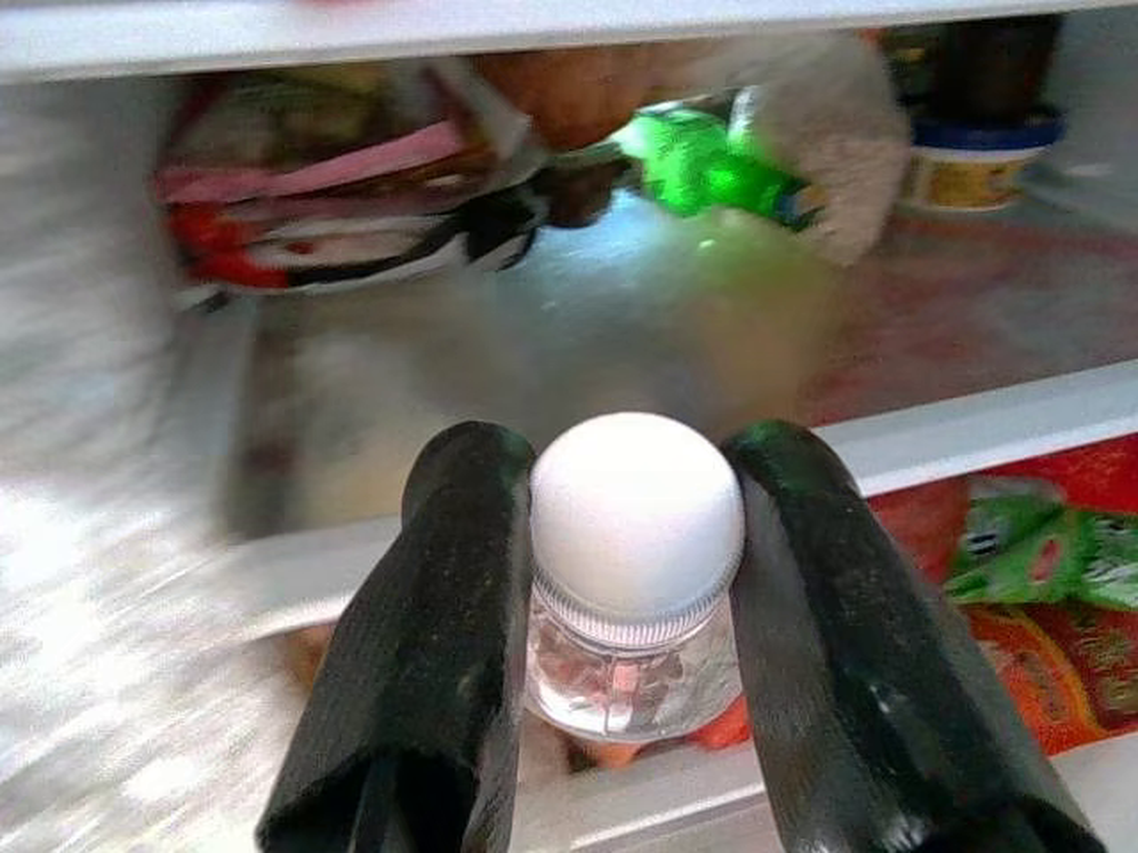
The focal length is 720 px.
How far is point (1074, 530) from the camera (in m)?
0.361
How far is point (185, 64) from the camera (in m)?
0.127
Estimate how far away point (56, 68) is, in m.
0.121
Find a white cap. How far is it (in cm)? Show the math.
Position in the image: (637, 502)
Edges: (637, 413), (637, 645)
Size in the image = 645 - 413 = 232 px
True size ≈ 2.9 cm
Distance from the camera = focal length × true size / size in the image = 720 × 2.9 / 232 = 9.0 cm
